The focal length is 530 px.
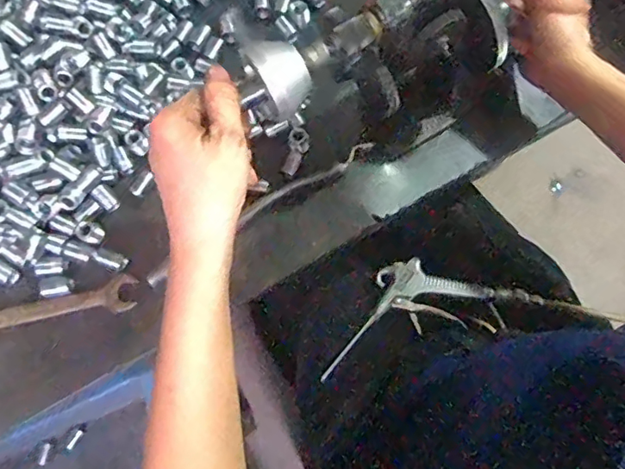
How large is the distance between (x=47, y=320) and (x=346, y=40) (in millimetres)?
350

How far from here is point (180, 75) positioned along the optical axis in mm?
530

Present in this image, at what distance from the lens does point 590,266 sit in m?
1.09

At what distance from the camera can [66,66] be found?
49.5 centimetres

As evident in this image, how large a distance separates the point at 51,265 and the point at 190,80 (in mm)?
215

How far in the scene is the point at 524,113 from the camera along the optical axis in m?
0.53

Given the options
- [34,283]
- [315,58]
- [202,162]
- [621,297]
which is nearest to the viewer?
[202,162]

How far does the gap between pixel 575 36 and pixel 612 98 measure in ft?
0.21

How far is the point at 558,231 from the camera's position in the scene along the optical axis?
1149 mm

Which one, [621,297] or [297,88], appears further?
[621,297]

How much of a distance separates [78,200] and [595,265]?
1.01m

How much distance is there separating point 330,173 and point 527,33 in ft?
0.72

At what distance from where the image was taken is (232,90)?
343mm

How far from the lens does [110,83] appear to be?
51.4 cm

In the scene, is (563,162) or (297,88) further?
(563,162)

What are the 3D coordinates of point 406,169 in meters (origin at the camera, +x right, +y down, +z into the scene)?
(0.093, -0.064, 0.520)

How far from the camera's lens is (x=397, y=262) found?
0.61 metres

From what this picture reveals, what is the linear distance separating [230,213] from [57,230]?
23.2 centimetres

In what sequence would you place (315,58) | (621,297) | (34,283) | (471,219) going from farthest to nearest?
(621,297), (471,219), (34,283), (315,58)

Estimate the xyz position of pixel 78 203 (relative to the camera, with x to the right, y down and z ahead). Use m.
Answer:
(-0.211, -0.028, 0.493)

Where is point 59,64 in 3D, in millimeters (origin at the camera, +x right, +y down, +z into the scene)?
(-228, -154, 495)

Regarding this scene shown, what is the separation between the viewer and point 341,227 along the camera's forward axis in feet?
2.01

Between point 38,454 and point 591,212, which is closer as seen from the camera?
point 38,454
